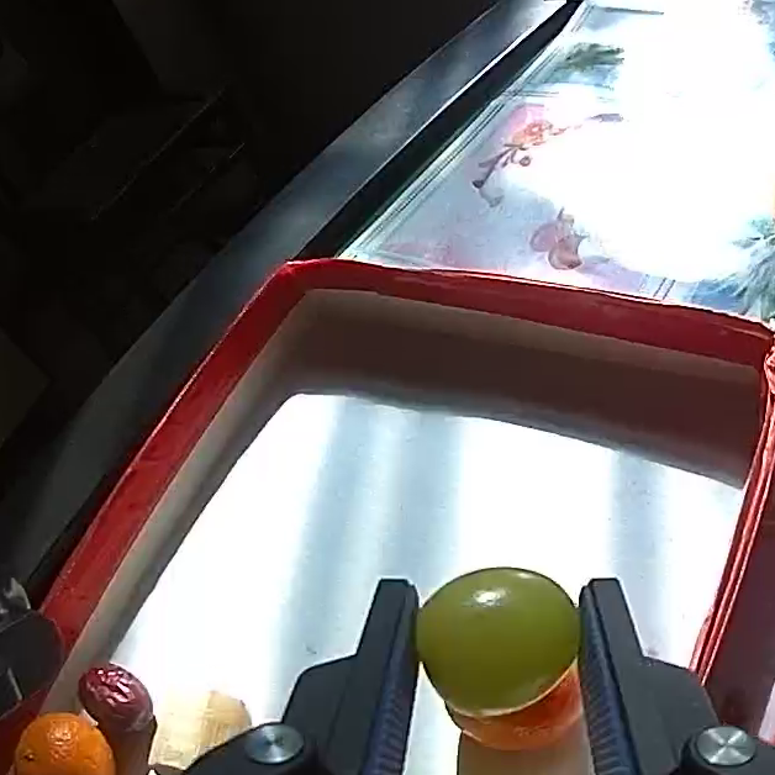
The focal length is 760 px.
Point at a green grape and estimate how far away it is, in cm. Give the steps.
Pixel: (497, 633)
Endpoints: (467, 574), (533, 700)
Size in the image = √((533 − 467)² + (700 − 574)²) = 142 px
Actual size ≈ 2.3 cm
Depth = focal length × actual size / size in the image = 760 × 2.3 / 142 = 12.3 cm
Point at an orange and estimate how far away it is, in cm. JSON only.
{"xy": [66, 750], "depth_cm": 19.0}
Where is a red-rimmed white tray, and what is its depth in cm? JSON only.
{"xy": [422, 427], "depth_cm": 26.3}
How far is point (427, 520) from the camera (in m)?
0.24
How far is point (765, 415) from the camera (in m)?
0.19
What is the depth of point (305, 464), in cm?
26.9
